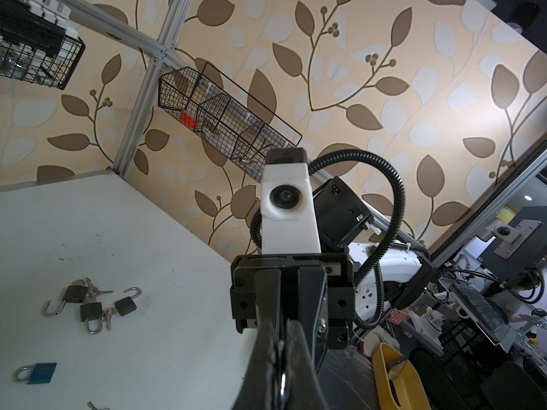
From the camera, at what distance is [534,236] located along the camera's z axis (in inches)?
20.86

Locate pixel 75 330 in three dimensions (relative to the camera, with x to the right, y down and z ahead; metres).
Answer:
(-0.353, 0.210, 0.422)

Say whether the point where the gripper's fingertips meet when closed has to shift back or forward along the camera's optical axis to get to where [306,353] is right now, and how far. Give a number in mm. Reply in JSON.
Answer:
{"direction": "back", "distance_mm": 20}

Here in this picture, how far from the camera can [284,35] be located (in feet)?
2.123

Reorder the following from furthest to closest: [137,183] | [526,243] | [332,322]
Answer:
[137,183], [526,243], [332,322]

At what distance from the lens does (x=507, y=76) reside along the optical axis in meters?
0.548

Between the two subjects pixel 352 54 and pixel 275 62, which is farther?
pixel 275 62

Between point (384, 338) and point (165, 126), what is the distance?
42.83 inches

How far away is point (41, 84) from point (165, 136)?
447mm

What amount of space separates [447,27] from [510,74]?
19.2 centimetres

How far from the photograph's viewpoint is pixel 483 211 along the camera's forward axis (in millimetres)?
608

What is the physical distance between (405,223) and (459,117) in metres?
0.305

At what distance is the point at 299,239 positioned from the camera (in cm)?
18.7

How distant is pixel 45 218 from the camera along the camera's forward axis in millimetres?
550

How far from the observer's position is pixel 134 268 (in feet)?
1.900

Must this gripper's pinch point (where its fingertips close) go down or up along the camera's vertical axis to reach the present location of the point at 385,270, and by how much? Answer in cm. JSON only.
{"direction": "down", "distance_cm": 5.2}

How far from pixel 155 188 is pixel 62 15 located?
58.7cm

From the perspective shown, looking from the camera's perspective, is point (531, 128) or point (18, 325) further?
point (531, 128)

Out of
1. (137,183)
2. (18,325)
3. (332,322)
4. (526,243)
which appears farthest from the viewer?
(137,183)

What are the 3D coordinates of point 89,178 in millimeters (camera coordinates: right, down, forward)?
(-563, -76, 723)

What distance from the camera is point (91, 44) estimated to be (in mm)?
559

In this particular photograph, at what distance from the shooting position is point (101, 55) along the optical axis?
591 mm

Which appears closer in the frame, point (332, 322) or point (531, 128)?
point (332, 322)

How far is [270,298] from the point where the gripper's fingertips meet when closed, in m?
0.055

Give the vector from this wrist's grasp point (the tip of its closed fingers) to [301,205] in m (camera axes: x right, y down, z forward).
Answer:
(0.016, -0.050, 0.058)

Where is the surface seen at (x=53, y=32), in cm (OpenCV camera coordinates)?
(-31.2, -23.0, 33.7)
